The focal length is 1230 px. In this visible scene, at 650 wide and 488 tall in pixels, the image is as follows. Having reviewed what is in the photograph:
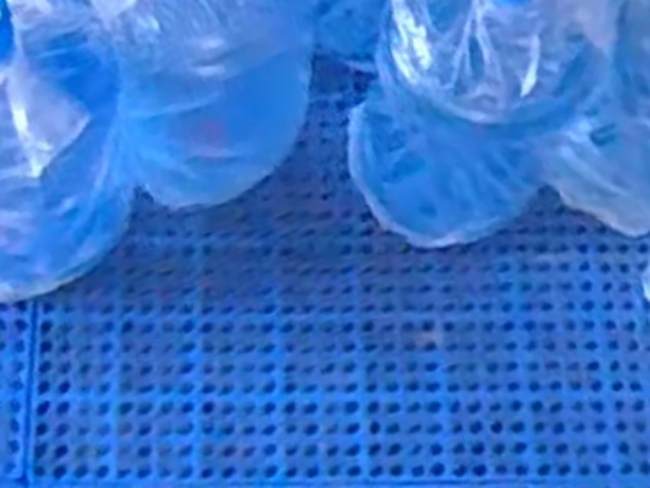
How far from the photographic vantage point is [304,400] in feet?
5.512

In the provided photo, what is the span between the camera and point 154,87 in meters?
1.449

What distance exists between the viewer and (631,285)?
5.688 feet

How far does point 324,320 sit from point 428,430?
20.6 centimetres

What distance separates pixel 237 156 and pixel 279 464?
1.359ft

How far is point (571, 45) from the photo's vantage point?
4.664ft

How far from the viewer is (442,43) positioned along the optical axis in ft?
4.693

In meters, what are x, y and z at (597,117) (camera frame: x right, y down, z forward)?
(0.336, -0.156, 1.559)

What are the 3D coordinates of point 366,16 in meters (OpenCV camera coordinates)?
(0.055, -0.304, 1.667)

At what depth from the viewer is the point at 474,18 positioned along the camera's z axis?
1420 mm

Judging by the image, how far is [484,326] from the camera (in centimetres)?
171.9

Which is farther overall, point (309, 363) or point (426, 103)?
point (309, 363)

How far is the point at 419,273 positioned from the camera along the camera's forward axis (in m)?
1.733

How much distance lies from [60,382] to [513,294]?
63.4 cm

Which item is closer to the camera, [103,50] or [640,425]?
[103,50]

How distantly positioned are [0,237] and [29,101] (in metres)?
0.227

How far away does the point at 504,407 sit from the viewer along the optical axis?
1692mm

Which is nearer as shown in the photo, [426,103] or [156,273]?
[426,103]

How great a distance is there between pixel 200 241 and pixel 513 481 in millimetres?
537

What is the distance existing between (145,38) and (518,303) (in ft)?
2.104

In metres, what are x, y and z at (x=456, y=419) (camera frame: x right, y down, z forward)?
(0.177, 0.238, 1.681)
